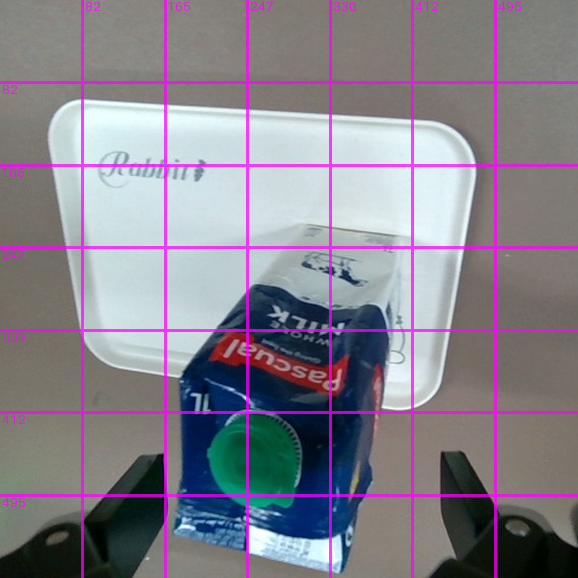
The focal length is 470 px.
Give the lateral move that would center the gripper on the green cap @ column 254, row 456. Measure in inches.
left by 0.7
